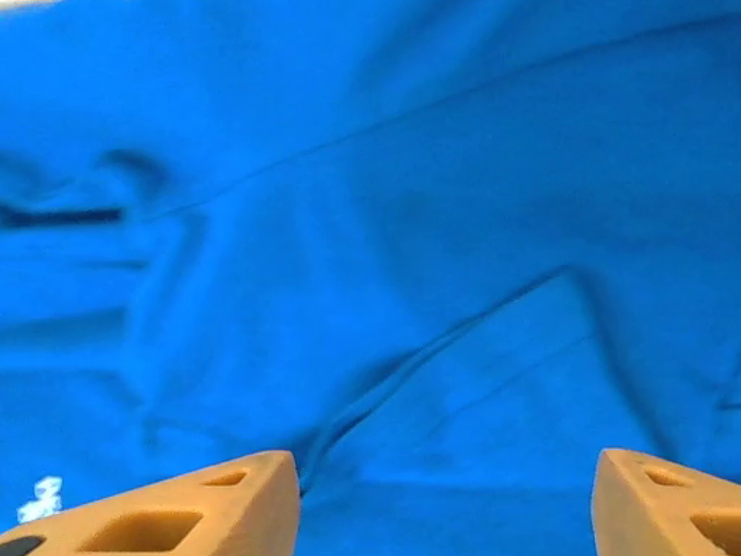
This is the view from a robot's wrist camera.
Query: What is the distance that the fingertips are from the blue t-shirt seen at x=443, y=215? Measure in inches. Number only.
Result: 4.0
